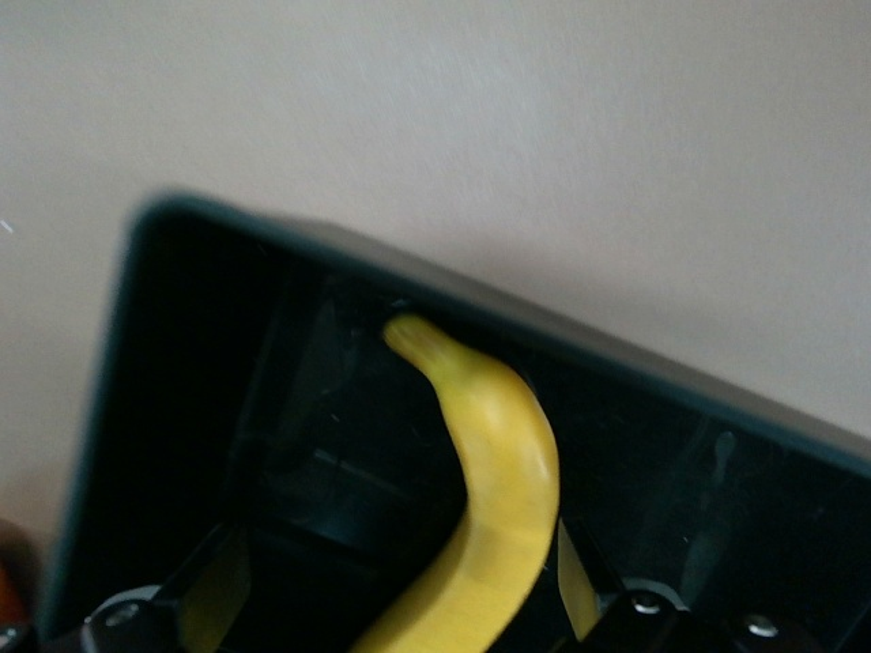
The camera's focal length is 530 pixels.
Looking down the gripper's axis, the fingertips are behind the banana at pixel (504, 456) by 3.2 centimeters.
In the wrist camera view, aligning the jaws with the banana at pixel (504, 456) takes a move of 3.4 centimeters right and 1.4 centimeters up.
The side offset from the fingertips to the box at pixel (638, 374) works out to 6.2 centimeters right.
